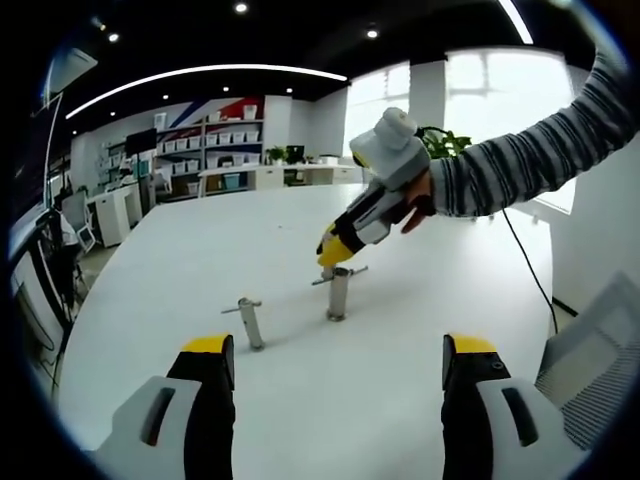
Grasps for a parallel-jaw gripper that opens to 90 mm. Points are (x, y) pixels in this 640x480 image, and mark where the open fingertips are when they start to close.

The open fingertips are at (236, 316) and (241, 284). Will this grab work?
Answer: No

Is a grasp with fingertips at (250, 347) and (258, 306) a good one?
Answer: Yes

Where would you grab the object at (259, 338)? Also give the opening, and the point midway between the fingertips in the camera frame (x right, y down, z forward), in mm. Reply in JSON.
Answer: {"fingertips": [[237, 313], [271, 335]], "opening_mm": 48, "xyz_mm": [-79, 77, 187]}

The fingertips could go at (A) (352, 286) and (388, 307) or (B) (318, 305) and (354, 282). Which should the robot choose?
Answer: B

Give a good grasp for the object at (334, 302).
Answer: [[320, 292], [356, 295]]

